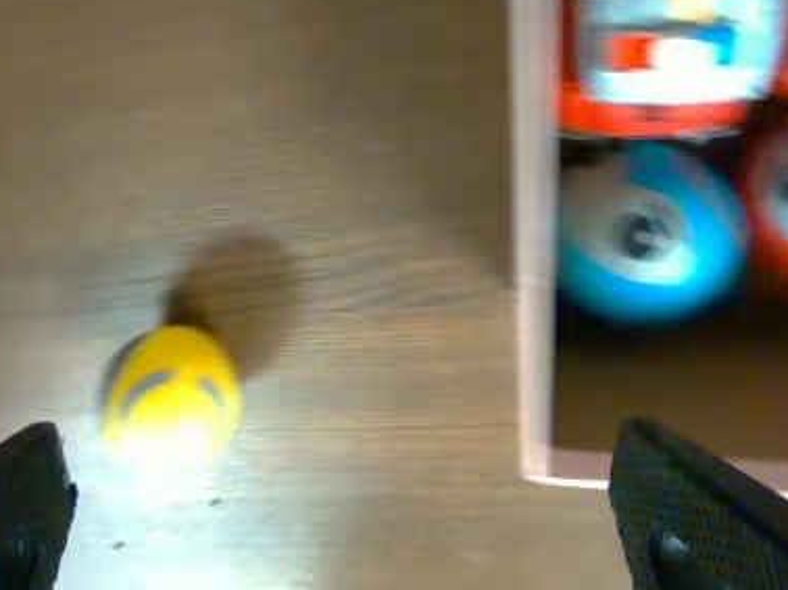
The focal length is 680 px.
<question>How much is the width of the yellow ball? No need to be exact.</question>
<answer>6cm.</answer>
